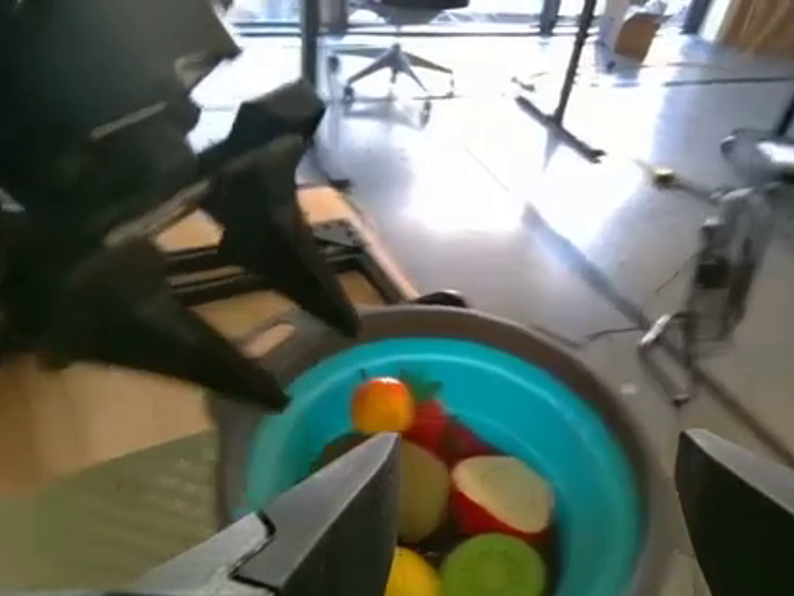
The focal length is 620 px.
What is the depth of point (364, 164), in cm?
266.3
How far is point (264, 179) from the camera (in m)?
0.24
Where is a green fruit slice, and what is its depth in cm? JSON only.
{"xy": [493, 573], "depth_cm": 28.1}
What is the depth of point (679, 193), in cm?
304.1
